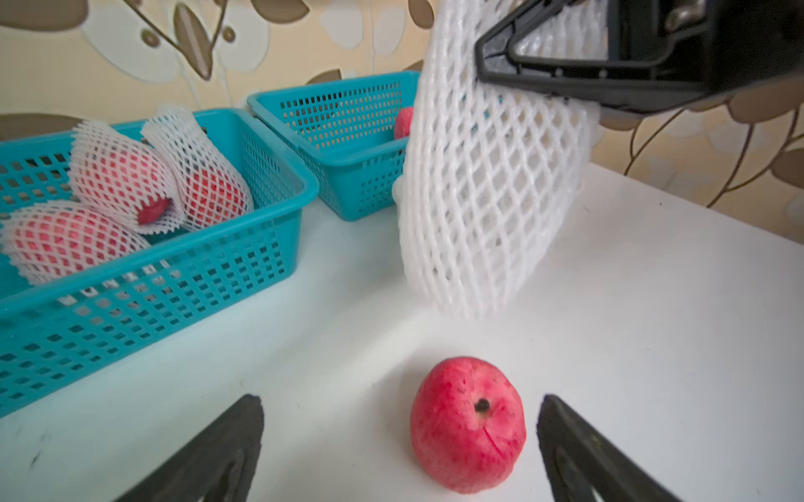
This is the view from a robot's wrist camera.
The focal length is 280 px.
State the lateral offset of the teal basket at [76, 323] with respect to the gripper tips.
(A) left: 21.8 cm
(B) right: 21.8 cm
A
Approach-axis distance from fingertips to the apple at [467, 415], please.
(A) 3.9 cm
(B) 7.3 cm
A
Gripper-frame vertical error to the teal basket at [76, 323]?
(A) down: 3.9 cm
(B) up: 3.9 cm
A
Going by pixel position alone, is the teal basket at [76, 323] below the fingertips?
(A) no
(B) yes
A
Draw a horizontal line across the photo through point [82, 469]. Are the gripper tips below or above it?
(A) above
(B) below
A
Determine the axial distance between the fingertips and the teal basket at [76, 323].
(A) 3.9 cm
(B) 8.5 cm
B
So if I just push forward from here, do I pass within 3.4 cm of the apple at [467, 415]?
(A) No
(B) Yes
A
